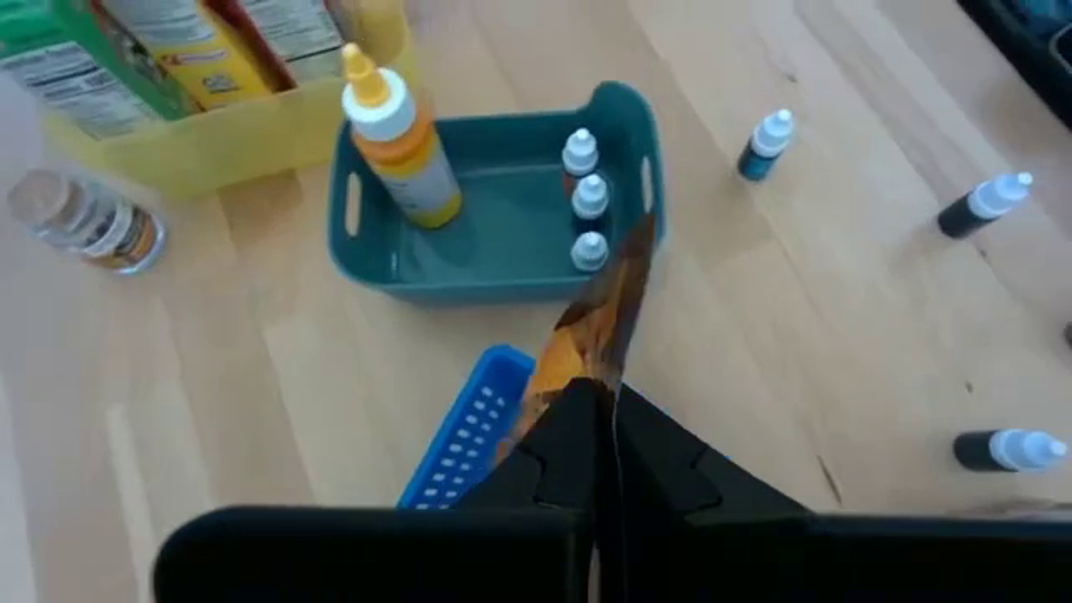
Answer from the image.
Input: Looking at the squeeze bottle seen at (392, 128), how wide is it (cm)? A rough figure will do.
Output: 4 cm
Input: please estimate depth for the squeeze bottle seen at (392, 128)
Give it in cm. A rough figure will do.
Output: 23 cm
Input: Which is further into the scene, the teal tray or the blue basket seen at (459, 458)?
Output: the teal tray
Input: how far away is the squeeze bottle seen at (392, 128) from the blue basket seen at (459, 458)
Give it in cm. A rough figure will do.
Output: 15 cm
